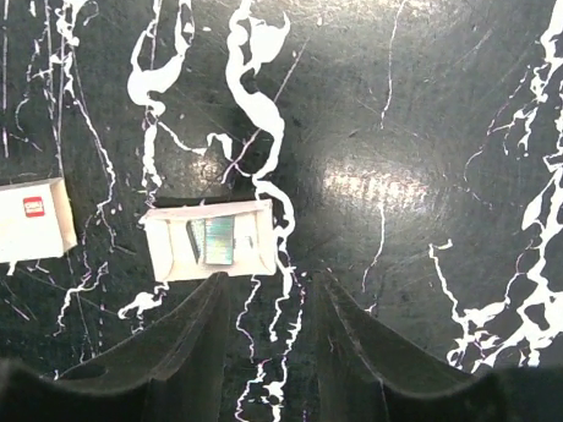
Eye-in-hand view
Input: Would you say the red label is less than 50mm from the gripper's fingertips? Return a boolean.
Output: False
